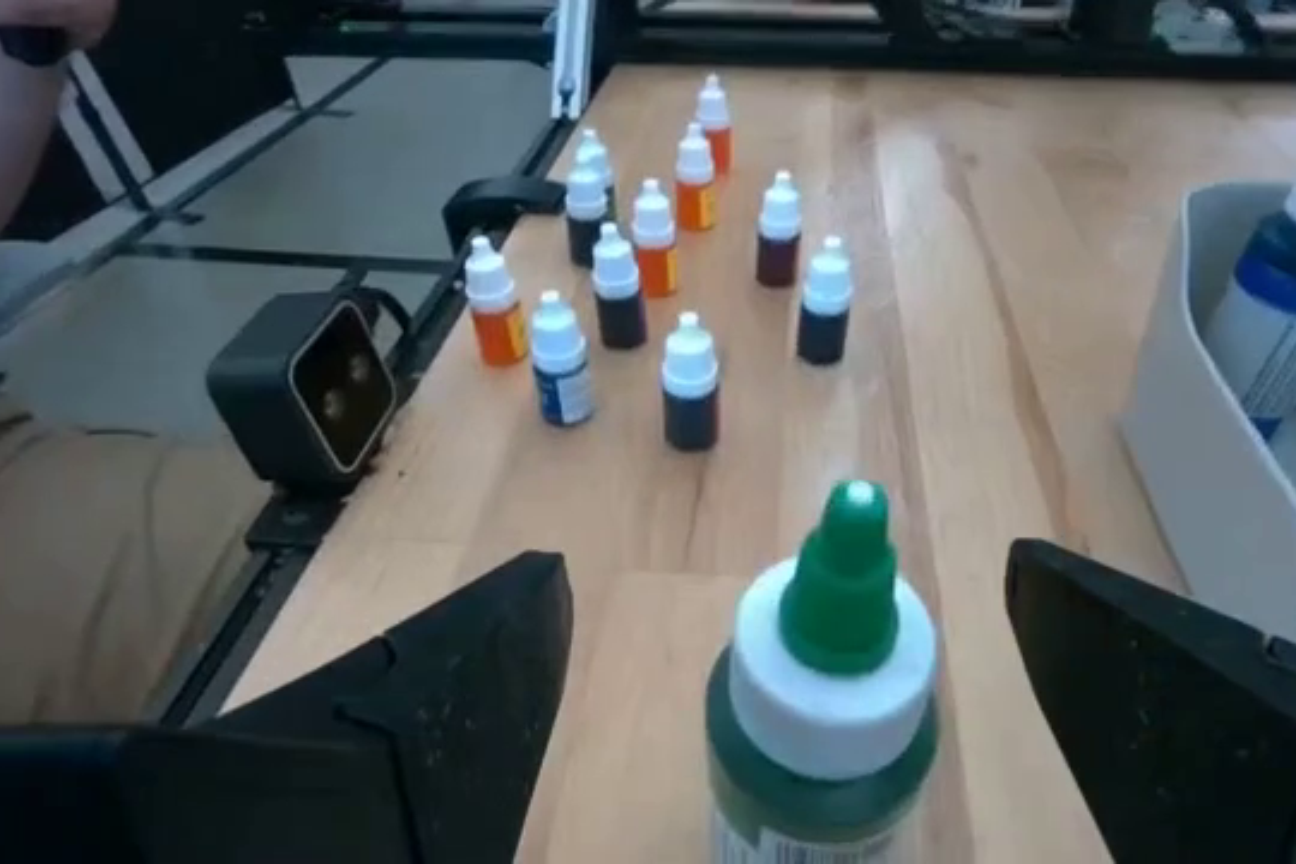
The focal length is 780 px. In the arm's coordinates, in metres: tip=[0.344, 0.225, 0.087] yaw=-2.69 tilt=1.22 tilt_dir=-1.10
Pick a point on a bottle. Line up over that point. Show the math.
Bottle: pixel (834, 673)
Where the gripper would land: (794, 567)
Gap right in the image ≈ 0.004 m
Gap up in the image ≈ -0.017 m
Image right, in the arm's axes = (cos(yaw), sin(yaw)) = (cos(-2.69), sin(-2.69)) = (-0.900, -0.436)
Image up, in the arm's axes = (-sin(yaw), cos(yaw)) = (0.436, -0.900)
Move = gap right × image right + gap up × image up = 0.004 × (-0.900, -0.436) + (-0.017) × (0.436, -0.900) = (-0.011, 0.014) m
New position = tip + move = (0.344, 0.225) + (-0.011, 0.014) = (0.333, 0.239) m
Length of the move = √((-0.011)² + 0.014²) = 0.018 m
Lined up already (within 0.02 m)? 0.018 < 0.02, so yes
